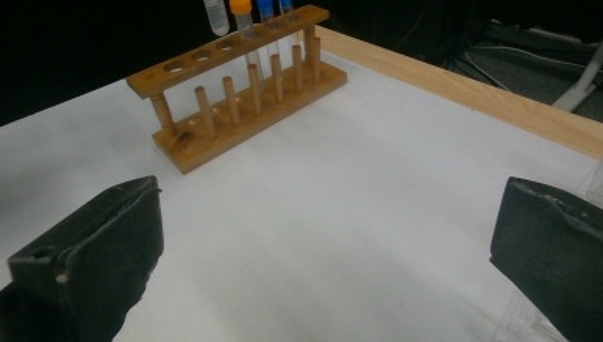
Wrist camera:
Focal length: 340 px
Which has the larger depth value, the spot at pixel (122,309) or the spot at pixel (321,139)? Use a full sentence.
Between the spot at pixel (122,309) and the spot at pixel (321,139), the object deeper in the scene is the spot at pixel (321,139).
Which has the larger depth value, the spot at pixel (503,281) or the spot at pixel (83,158)? Use a full sentence.
Between the spot at pixel (503,281) and the spot at pixel (83,158), the object deeper in the scene is the spot at pixel (83,158).
Which has the larger depth value, the spot at pixel (556,66) or the spot at pixel (130,236)? Use a full sentence.
Between the spot at pixel (556,66) and the spot at pixel (130,236), the object deeper in the scene is the spot at pixel (556,66).
Next, the distance between the spot at pixel (503,281) and the spot at pixel (556,66). [cm] Use a full sentence.
As the crow flies, the spot at pixel (503,281) to the spot at pixel (556,66) is 181.5 centimeters.
Depth to the spot at pixel (522,160), please. [cm] Use a full sentence.
Measured from the camera, the spot at pixel (522,160) is 32.9 centimeters away.
Using depth, how far is the spot at pixel (130,236) from the spot at pixel (321,139) in cm? Use a full sentence.
Measured in 3D, the distance from the spot at pixel (130,236) to the spot at pixel (321,139) is 30.4 centimeters.
